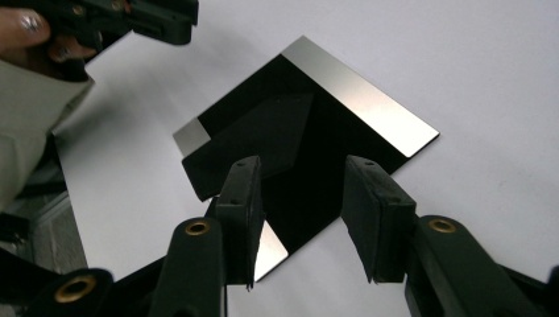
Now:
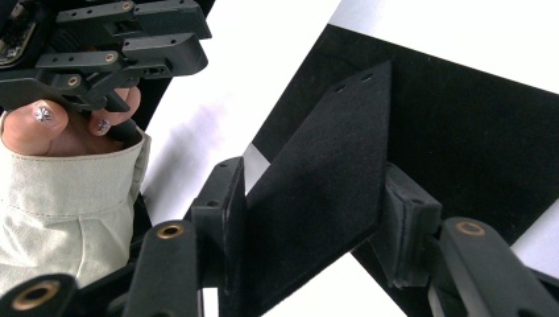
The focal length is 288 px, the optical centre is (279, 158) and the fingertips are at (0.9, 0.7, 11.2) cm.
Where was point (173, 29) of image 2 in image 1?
[176, 8]
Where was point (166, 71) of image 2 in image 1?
[158, 35]
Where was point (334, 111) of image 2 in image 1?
[272, 111]
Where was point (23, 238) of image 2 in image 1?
out of view
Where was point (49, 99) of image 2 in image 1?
[40, 13]
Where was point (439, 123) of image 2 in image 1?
[330, 138]
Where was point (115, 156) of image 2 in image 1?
[62, 85]
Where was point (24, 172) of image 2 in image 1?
out of view
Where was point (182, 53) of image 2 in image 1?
[176, 28]
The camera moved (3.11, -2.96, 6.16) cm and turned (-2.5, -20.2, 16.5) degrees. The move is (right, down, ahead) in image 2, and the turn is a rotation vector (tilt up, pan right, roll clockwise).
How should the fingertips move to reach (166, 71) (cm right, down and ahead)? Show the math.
Match in image 1: (158, 35)
Lens distortion: small
Without the rotation = (158, 35) rotated by (2.5, 20.2, -16.5) degrees = (235, 55)
Disparity in x = 235 - 166 = 69 px
Pixels from centre = 235 - 279 = -44 px
Depth = (focal length * move right - pixels from centre * move ahead) / disparity = (288 * 3.11 - (-44) * 6.16) / 69 = (895.68 - (-271.04)) / 69 = 1166.72 / 69 = 16.9 cm
Right of the camera = (x - centre x) * depth / focal length = (166 - 279) * 16.9 / 288 = -6.6 cm
Down from the camera = (y - centre y) * depth / focal length = (71 - 158) * 16.9 / 288 = -5.1 cm
Offset = (right, down, depth) - fingertips = (-6.6, -5.1, 16.9) - (0.9, 0.7, 11.2) = (-7.5, -5.8, 5.7) cm
Would the fingertips close on that exact spot? no
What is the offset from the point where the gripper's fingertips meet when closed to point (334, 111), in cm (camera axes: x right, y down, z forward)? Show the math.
Match in image 1: (272, 111)
Lens distortion: small
Without the rotation = (272, 111) rotated by (2.5, 20.2, -16.5) degrees = (360, 85)
Disparity in x = 360 - 334 = 26 px
Pixels from centre = 360 - 279 = 81 px
Depth = (focal length * move right - pixels from centre * move ahead) / disparity = (288 * 3.11 - 81 * 6.16) / 26 = (895.68 - 498.96) / 26 = 396.72 / 26 = 15.3 cm
Right of the camera = (x - centre x) * depth / focal length = (334 - 279) * 15.3 / 288 = 2.9 cm
Down from the camera = (y - centre y) * depth / focal length = (111 - 158) * 15.3 / 288 = -2.5 cm
Offset = (right, down, depth) - fingertips = (2.9, -2.5, 15.3) - (0.9, 0.7, 11.2) = (2.0, -3.2, 4.1) cm
Would the fingertips close on that exact spot? no
